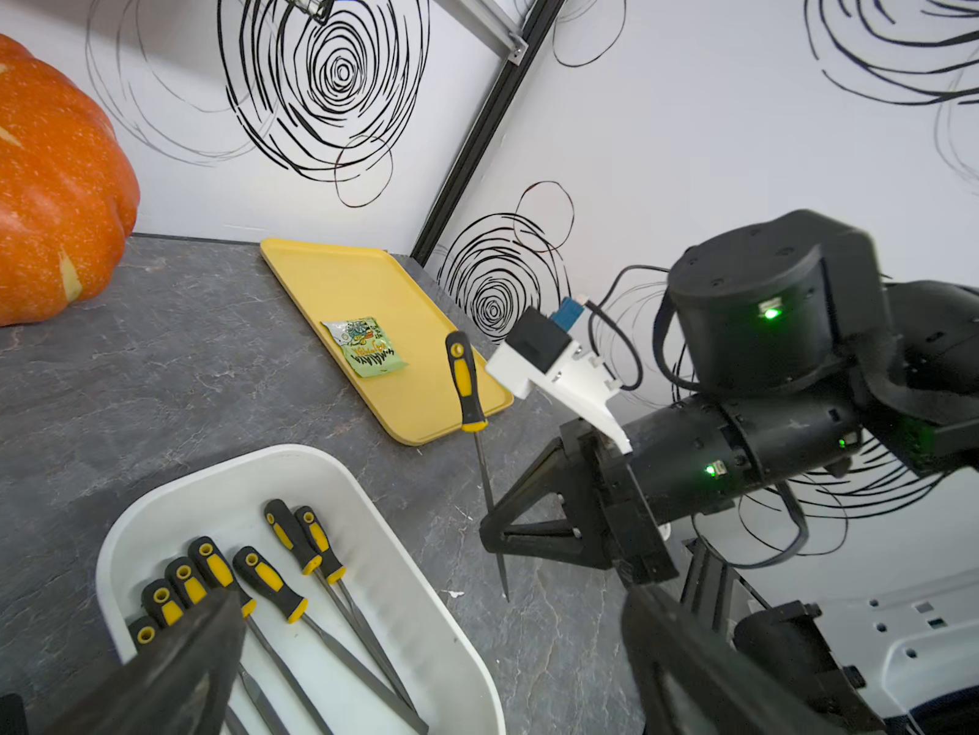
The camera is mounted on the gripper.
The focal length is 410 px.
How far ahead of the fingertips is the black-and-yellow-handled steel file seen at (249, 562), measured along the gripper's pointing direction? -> 145 mm.
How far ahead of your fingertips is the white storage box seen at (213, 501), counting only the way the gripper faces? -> 161 mm.
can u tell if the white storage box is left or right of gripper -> Left.
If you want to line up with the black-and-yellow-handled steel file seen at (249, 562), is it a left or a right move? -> Left.
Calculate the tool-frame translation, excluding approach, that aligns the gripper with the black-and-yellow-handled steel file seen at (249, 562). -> 131 mm left and 161 mm down.
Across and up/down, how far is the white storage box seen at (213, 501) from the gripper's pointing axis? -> 156 mm left and 121 mm down.
